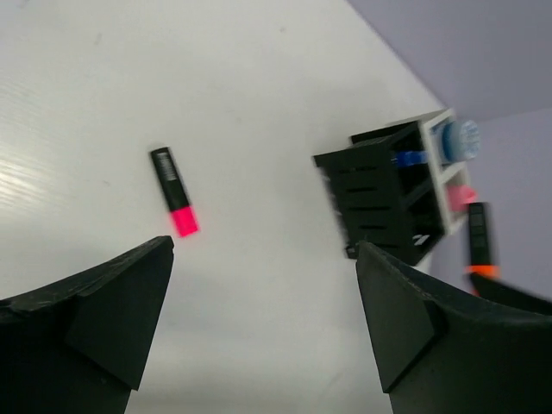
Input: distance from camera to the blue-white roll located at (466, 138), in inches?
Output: 19.8 in or so.
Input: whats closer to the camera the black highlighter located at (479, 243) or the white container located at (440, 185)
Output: The nearer one is the black highlighter.
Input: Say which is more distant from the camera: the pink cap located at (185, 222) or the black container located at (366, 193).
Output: Probably the black container.
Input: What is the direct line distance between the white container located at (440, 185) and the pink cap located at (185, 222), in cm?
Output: Around 38.6 cm.
